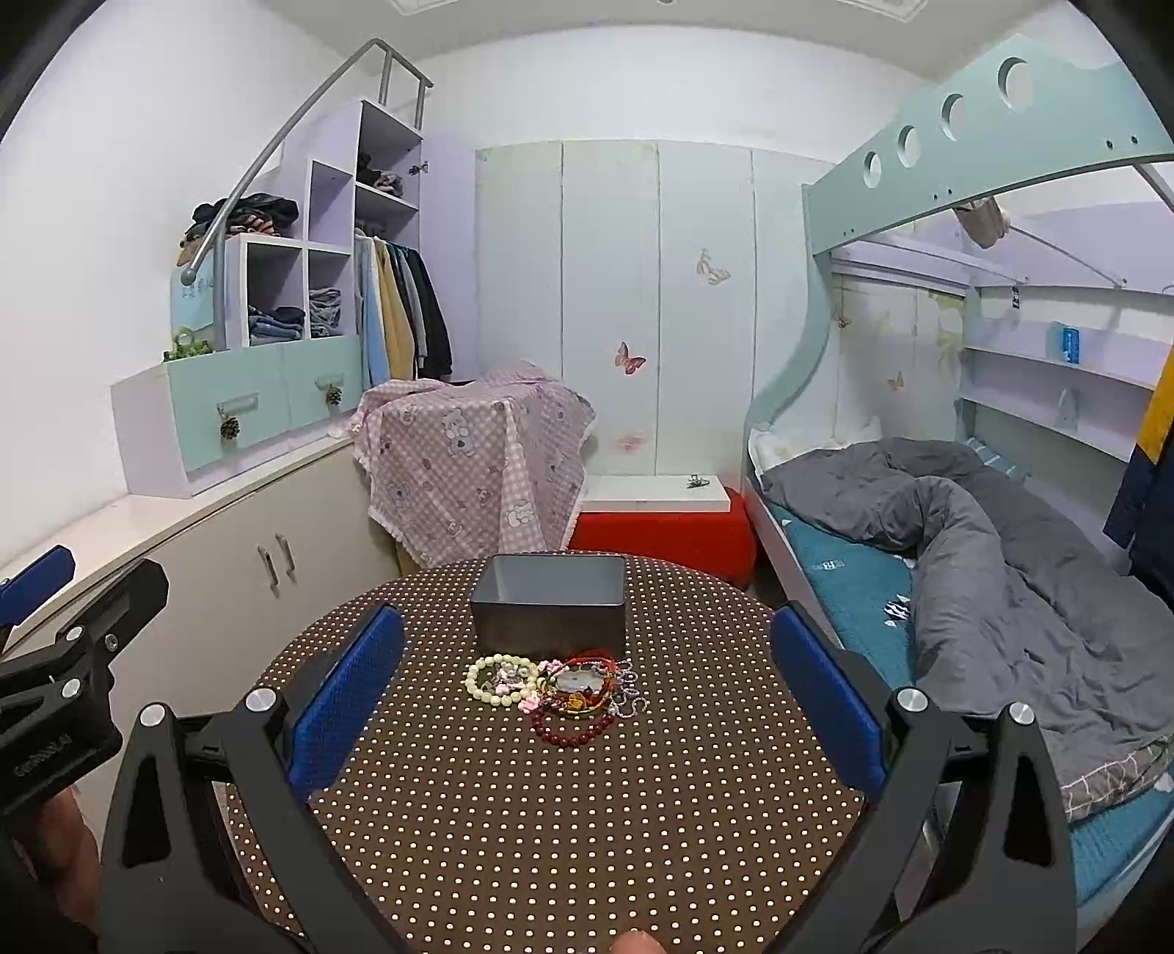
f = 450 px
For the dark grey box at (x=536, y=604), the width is 14.0 centimetres.
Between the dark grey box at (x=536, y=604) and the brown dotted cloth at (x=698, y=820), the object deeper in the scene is the dark grey box.
